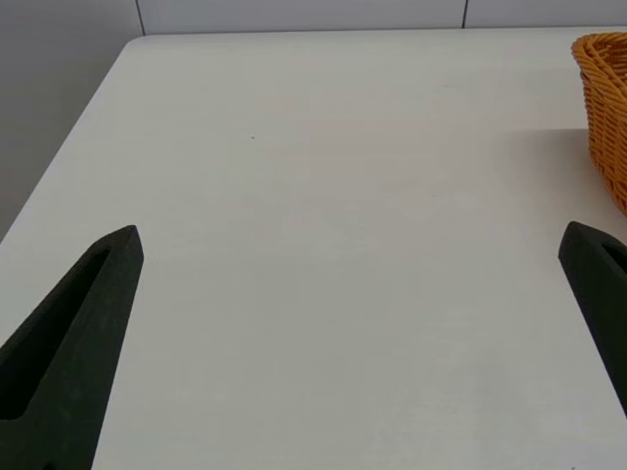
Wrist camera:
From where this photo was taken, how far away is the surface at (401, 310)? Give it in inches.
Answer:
approx. 14.2 in
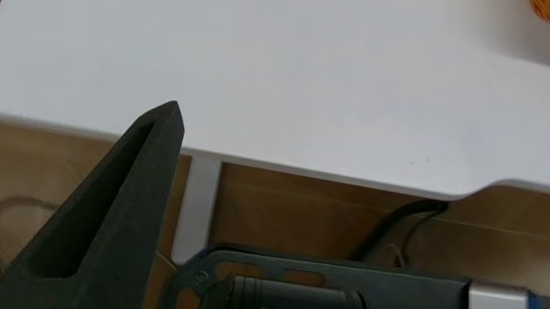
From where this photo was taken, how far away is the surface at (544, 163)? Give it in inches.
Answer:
approx. 16.9 in
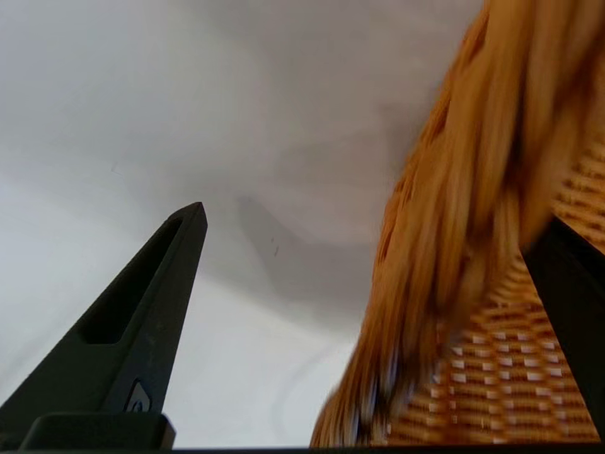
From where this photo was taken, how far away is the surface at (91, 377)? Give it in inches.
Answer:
approx. 2.7 in
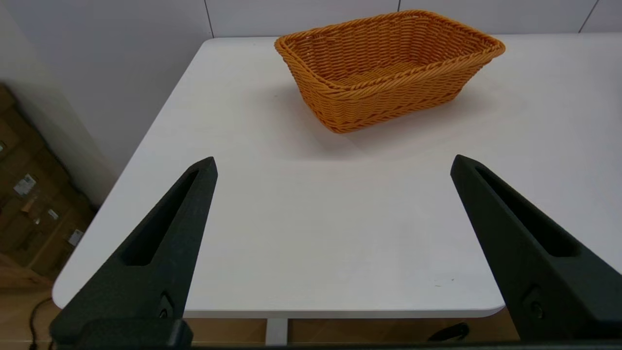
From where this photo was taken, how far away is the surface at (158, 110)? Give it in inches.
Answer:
approx. 32.2 in
